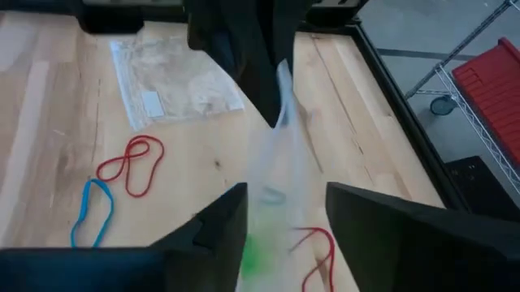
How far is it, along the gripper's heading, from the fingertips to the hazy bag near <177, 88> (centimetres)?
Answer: Estimated 28.4 centimetres.
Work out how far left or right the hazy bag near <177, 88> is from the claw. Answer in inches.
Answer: Just about 5.1 inches left.
